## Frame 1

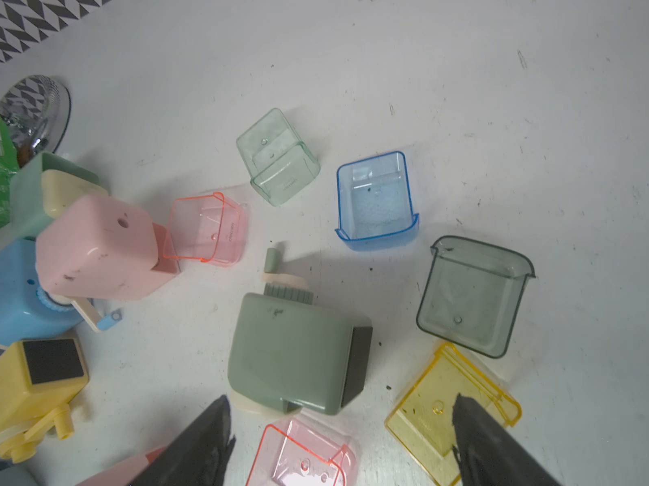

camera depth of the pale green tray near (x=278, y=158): 21.4cm
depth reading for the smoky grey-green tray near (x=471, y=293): 17.8cm
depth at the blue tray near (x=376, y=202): 21.3cm
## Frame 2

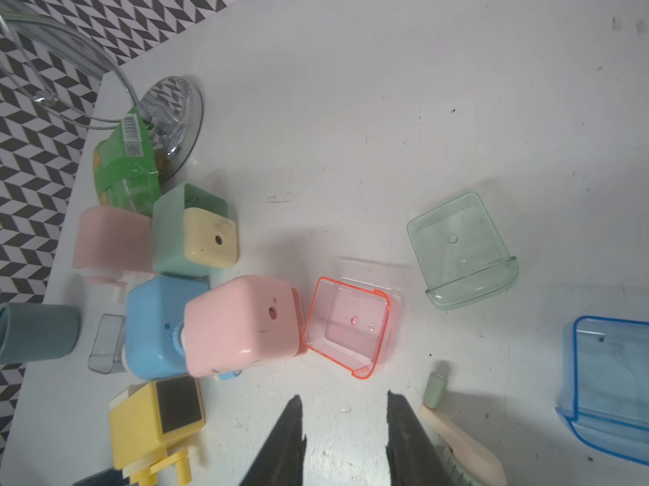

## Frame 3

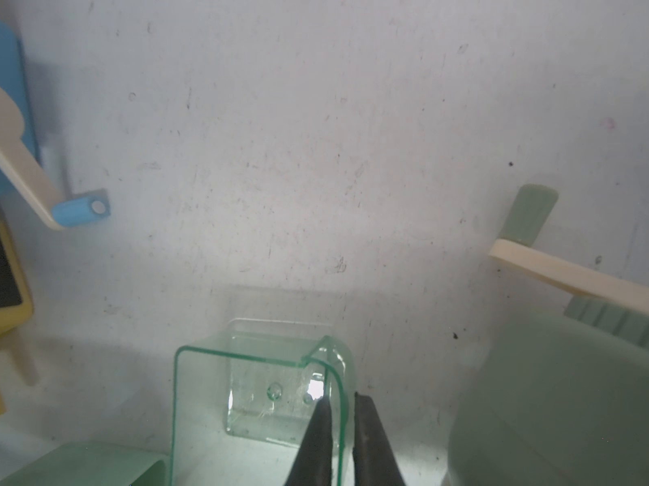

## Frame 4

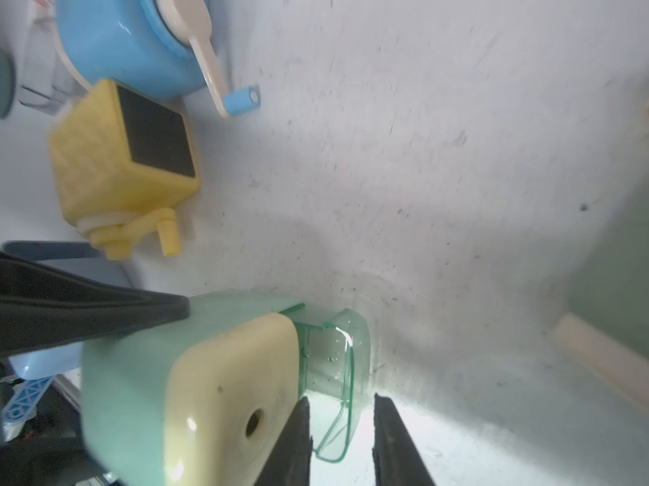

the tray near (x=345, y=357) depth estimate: 13.5cm
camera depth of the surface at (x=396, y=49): 12.8cm
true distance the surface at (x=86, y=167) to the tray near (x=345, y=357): 16.8cm
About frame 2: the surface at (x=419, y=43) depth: 25.2cm
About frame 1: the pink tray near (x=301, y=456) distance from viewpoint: 18.7cm
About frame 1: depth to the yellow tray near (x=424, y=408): 17.1cm
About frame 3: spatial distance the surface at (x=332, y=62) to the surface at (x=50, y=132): 14.4cm
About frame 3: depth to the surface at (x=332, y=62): 11.9cm
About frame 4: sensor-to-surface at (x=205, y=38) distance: 14.6cm
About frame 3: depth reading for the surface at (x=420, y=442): 10.8cm
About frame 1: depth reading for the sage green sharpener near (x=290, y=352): 15.1cm
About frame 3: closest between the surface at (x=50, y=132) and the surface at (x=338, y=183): the surface at (x=338, y=183)
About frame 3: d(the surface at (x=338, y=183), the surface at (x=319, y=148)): 1.7cm
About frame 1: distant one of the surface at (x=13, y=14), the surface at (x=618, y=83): the surface at (x=13, y=14)
